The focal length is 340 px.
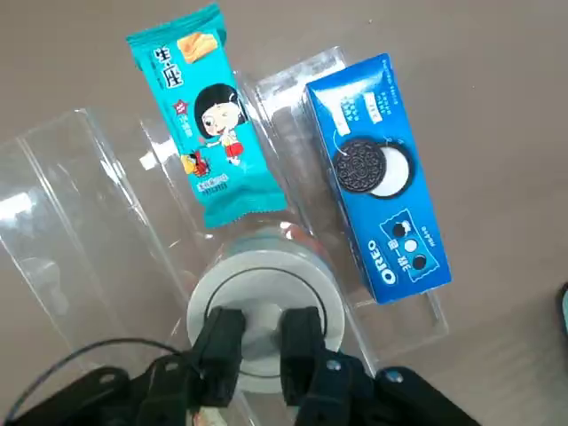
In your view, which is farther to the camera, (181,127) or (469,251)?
(469,251)

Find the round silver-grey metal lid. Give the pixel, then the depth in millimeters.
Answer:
(266,284), 161 millimeters

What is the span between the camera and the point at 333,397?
3.39 inches

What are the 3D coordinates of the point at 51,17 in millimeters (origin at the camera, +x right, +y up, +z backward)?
(-204, 173, -296)

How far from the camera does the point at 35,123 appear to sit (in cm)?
31.0

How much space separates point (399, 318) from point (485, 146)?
0.191m

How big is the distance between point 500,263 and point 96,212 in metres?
0.406

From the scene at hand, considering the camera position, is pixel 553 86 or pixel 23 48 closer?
pixel 23 48

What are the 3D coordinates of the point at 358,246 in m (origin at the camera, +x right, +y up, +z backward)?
(0.054, -0.022, -0.257)

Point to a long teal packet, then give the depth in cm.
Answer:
[209, 115], 19.6 cm

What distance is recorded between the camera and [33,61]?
30.1 cm

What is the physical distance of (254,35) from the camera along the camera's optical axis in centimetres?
30.5

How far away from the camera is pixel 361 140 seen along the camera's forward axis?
243 millimetres

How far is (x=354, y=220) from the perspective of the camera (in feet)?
0.832

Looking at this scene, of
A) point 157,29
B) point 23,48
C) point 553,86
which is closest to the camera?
point 157,29

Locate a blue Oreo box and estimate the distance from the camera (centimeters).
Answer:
(382, 177), 24.8 centimeters

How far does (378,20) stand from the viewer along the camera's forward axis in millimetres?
307

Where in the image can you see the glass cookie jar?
(306, 242)

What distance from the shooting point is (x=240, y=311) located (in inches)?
6.11

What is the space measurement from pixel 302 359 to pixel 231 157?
0.125 meters

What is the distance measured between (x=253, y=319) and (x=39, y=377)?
33.1cm

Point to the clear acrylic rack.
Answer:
(80,177)
